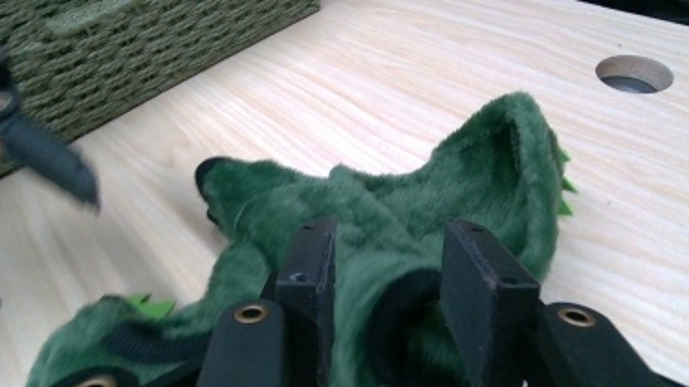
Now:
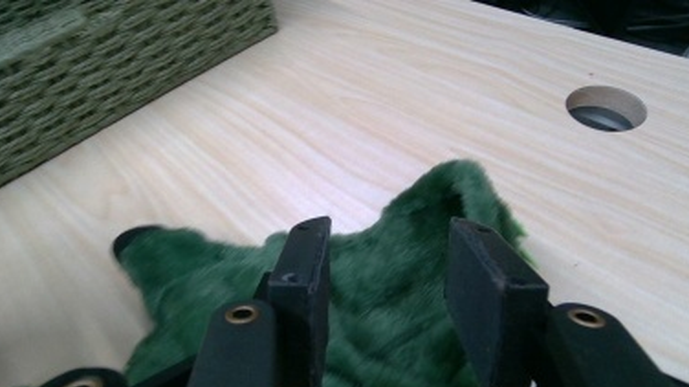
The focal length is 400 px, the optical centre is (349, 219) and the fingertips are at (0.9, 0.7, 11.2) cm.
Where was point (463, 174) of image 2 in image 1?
[515, 103]
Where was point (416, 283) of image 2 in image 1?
[464, 213]
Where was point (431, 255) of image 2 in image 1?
[478, 189]
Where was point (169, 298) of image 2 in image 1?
[250, 210]
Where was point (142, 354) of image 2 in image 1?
[228, 256]
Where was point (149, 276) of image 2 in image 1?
[230, 194]
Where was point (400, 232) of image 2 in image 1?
[450, 167]
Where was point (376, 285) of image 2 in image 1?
[429, 212]
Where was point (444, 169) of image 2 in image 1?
[495, 103]
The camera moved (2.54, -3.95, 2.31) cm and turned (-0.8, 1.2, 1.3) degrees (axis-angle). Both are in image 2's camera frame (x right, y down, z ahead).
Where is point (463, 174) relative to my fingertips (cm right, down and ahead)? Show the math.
In image 1: (515, 103)
Lens distortion: small
With the camera's turn undone = (515, 103) rotated by (0.8, -1.2, -1.3) degrees = (503, 94)
Parallax in y = 94 - 174 = -80 px
Pixels from centre = 94 - 219 = -125 px
Depth = (focal length * move down - pixels from centre * move ahead) / parallax = (400 * (-3.95) - (-125) * 2.31) / (-80) = (-1580 - (-288.75)) / (-80) = -1291.25 / (-80) = 16.1 cm
Right of the camera = (x - centre x) * depth / focal length = (463 - 349) * 16.1 / 400 = 4.6 cm
Down from the camera = (y - centre y) * depth / focal length = (174 - 219) * 16.1 / 400 = -1.8 cm
Offset = (right, down, depth) - fingertips = (4.6, -1.8, 16.1) - (0.9, 0.7, 11.2) = (3.7, -2.5, 4.9) cm
Would the fingertips close on that exact spot? no
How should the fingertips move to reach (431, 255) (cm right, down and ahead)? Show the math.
In image 1: (478, 189)
Lens distortion: small
With the camera's turn undone = (478, 189) rotated by (0.8, -1.2, -1.3) degrees = (468, 181)
Parallax in y = 181 - 255 = -74 px
Pixels from centre = 181 - 219 = -38 px
Depth = (focal length * move down - pixels from centre * move ahead) / parallax = (400 * (-3.95) - (-38) * 2.31) / (-74) = (-1580 - (-87.78)) / (-74) = -1492.22 / (-74) = 20.2 cm
Right of the camera = (x - centre x) * depth / focal length = (431 - 349) * 20.2 / 400 = 4.1 cm
Down from the camera = (y - centre y) * depth / focal length = (255 - 219) * 20.2 / 400 = 1.8 cm
Offset = (right, down, depth) - fingertips = (4.1, 1.8, 20.2) - (0.9, 0.7, 11.2) = (3.2, 1.1, 9.0) cm
Would the fingertips close on that exact spot? no
